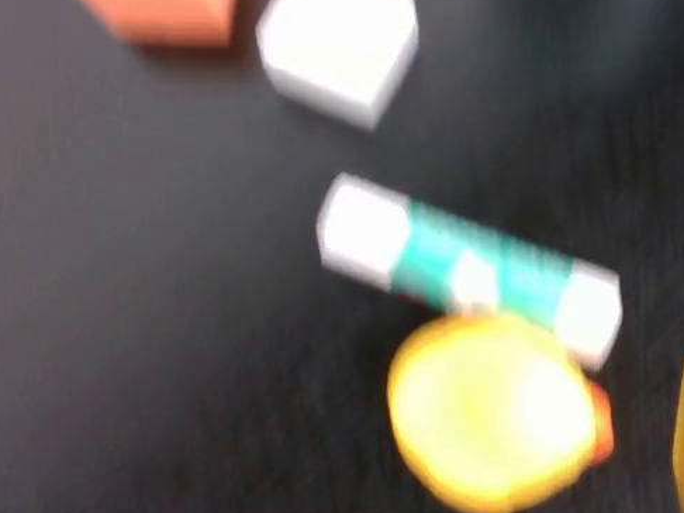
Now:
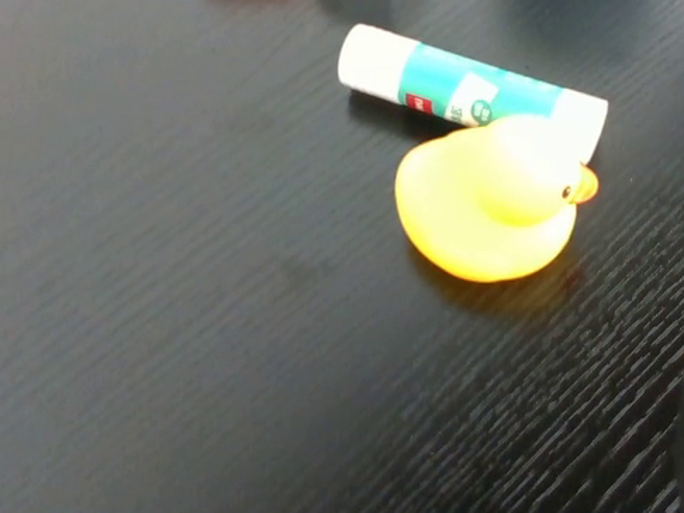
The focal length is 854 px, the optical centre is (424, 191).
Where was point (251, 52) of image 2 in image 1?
[220, 181]
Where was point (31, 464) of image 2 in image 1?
out of view
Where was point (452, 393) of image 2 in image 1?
out of view
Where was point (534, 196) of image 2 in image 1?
[543, 461]
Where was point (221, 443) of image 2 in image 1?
out of view
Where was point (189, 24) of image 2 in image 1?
[146, 141]
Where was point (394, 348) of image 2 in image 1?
out of view
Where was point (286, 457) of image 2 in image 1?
out of view
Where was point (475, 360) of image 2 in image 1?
out of view
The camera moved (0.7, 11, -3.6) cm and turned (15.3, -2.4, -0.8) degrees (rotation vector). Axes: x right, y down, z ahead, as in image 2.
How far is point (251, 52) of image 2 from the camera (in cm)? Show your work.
Same point in image 1: (220, 181)
Lens distortion: small
Corrected for the turn = (220, 181) rotated by (-15.3, 2.4, 0.8) degrees = (250, 410)
Parallax in y = 410 - 52 = 358 px
Pixels from centre = 410 - 191 = 219 px
Depth = (focal length × move down - pixels from centre × move ahead) / parallax = (854 × 11 - 219 × (-3.6)) / 358 = (9394 - (-788.4)) / 358 = 10182.4 / 358 = 28.4 cm
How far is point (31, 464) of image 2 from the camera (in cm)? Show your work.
Same point in image 1: out of view, so can't triangulate
Estimated depth ≈ 21.1 cm
